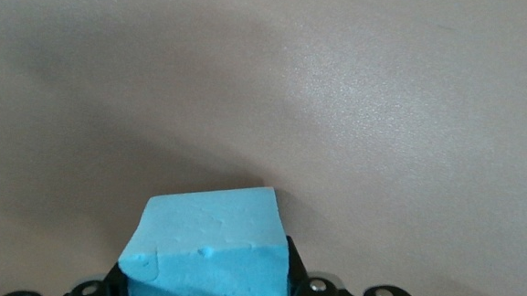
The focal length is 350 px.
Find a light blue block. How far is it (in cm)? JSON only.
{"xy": [203, 260], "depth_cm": 11.7}
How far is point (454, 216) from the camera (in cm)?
18.3
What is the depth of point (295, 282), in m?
0.119
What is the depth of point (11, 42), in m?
0.172
